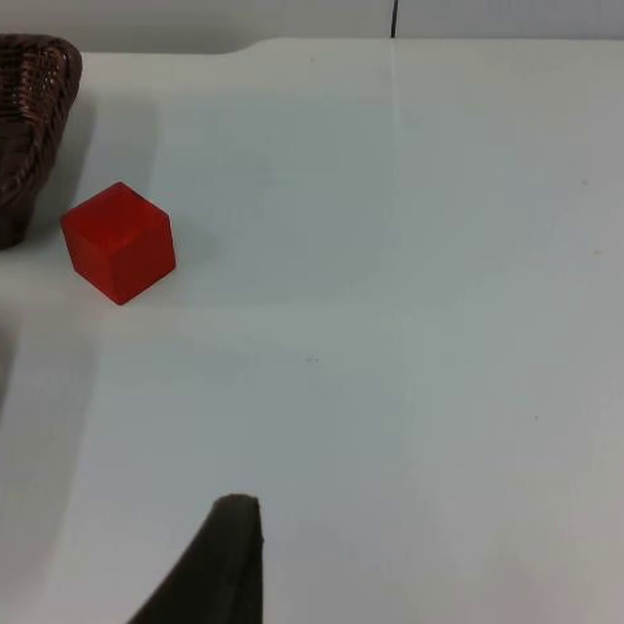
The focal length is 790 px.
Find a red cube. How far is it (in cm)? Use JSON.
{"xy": [117, 241], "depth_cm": 48.9}
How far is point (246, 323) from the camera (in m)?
0.51
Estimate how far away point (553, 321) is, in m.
0.51
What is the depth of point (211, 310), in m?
0.51
